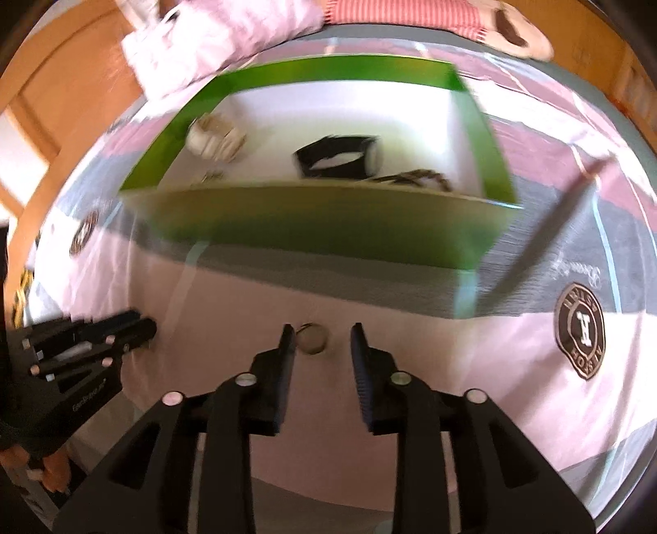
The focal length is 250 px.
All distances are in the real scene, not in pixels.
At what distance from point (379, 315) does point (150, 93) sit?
27.44 inches

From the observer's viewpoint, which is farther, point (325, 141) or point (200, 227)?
point (325, 141)

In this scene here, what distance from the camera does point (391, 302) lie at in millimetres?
156

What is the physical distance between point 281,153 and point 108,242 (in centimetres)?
24.0

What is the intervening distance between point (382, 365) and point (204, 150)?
23.1 cm

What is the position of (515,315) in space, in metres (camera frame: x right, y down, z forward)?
(0.125, 0.031, 0.129)

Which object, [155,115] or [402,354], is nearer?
[402,354]

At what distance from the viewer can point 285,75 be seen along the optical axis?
22.5 cm

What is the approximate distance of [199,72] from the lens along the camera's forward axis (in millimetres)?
411

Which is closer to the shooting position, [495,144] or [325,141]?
[495,144]

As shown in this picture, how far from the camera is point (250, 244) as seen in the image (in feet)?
0.610

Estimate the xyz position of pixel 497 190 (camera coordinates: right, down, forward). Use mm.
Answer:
(100, -44, 116)

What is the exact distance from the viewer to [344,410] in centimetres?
13.2

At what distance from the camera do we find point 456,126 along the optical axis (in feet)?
0.622

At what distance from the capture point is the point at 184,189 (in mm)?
131

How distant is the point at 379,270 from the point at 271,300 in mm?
75

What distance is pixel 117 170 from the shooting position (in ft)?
1.008

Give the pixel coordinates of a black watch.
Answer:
[337,158]
